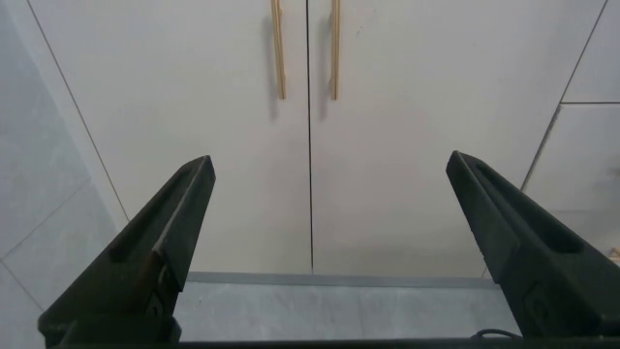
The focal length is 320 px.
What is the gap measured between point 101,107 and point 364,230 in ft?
1.695

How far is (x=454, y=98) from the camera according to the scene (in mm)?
476

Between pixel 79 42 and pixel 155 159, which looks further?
pixel 155 159

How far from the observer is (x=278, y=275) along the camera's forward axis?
0.798 meters

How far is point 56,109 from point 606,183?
3.117 feet

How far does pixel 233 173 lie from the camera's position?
0.571m

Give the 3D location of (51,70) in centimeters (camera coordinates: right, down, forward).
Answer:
(-39.5, -16.5, 47.8)

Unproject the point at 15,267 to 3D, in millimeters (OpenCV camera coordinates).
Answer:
(-430, 130, 456)

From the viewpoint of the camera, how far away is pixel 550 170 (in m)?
0.542

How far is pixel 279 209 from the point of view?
617 mm

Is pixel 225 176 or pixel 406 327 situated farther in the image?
pixel 406 327

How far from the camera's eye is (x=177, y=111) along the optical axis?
1.660ft

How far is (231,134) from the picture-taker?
52.5 cm

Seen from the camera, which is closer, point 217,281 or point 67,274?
point 67,274

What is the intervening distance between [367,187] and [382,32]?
0.861 feet

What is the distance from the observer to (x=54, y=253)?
1.693 ft

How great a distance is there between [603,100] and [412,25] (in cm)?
31.9

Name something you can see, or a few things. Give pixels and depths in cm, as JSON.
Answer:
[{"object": "white cabinet doors", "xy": [407, 145], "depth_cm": 52.6}]
